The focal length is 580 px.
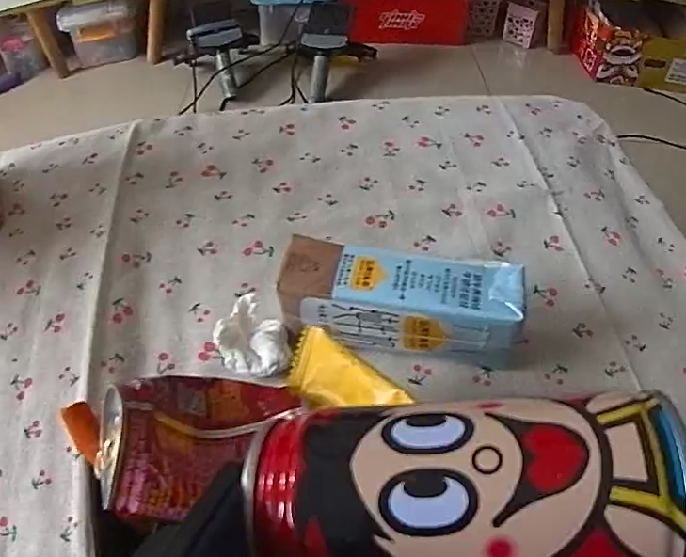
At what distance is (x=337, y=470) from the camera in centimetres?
10.1

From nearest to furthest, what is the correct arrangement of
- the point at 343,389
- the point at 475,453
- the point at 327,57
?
the point at 475,453 < the point at 343,389 < the point at 327,57

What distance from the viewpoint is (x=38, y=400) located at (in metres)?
0.280

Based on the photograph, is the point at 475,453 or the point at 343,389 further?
the point at 343,389

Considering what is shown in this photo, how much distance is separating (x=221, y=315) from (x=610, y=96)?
1050 millimetres

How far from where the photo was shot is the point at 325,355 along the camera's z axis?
0.774 feet

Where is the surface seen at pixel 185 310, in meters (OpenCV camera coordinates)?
(-0.090, 0.017, 0.322)

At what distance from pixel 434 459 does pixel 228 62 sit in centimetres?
103.3

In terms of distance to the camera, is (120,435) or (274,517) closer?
(274,517)

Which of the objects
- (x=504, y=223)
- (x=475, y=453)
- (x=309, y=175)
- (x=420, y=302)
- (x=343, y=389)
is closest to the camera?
(x=475, y=453)

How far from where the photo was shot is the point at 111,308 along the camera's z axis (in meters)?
0.317

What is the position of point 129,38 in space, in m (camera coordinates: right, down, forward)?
(-0.478, -0.510, 1.113)

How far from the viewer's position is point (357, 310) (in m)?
0.271

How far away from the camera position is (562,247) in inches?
13.65

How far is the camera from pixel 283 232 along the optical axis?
1.175 ft

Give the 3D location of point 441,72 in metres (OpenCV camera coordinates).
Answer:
(0.184, -0.413, 1.097)

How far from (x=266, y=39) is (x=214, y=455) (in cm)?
109.4

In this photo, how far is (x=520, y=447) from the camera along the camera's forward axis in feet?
0.320

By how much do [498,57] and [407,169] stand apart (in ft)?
2.932

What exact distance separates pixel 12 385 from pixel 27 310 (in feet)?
0.166

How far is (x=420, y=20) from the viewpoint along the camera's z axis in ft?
3.709

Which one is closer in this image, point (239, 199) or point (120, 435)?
point (120, 435)

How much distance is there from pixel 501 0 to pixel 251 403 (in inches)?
46.71
